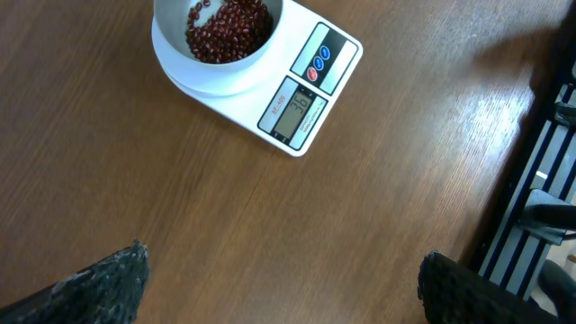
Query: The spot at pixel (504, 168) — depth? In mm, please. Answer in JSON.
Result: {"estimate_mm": 342}
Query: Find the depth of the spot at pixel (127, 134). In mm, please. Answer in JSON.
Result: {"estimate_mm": 344}
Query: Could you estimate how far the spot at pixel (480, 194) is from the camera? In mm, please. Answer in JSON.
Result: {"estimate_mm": 339}
